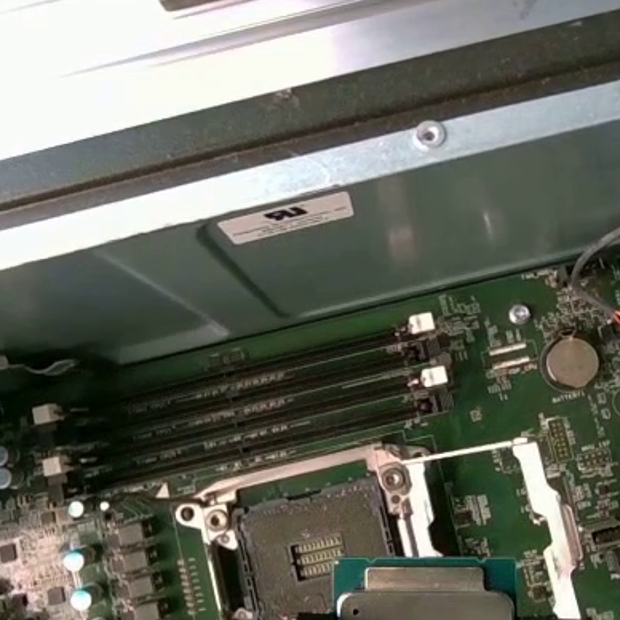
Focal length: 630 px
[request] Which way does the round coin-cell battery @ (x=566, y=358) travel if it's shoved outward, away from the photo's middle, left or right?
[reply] Right
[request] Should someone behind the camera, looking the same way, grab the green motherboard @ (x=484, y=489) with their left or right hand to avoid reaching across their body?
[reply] Right
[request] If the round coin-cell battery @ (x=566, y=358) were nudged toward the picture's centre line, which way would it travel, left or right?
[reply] Left
